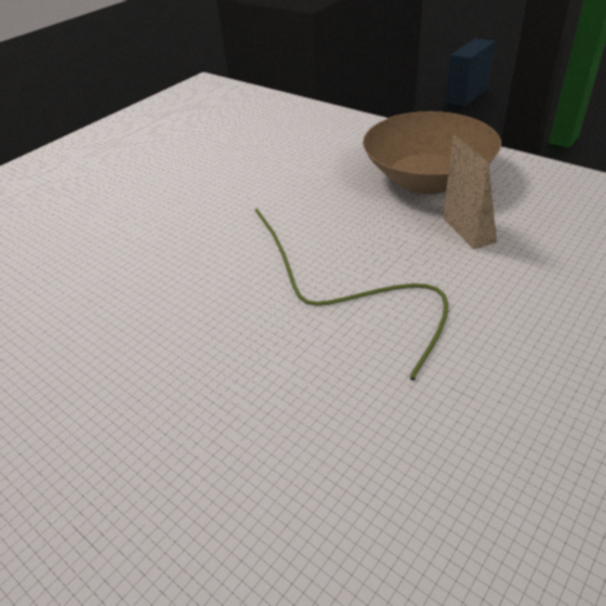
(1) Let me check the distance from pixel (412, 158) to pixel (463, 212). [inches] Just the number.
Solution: 6.4
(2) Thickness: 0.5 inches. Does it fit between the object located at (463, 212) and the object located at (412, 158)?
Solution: no
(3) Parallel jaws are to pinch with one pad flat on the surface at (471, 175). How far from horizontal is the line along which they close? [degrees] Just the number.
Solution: 0
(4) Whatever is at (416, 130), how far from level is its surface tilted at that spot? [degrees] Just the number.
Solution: 51
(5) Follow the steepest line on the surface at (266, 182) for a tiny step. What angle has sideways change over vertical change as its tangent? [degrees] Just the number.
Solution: 90
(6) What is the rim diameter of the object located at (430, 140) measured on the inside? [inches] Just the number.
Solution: 6.1
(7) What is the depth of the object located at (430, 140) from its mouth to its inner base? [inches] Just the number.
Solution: 1.6
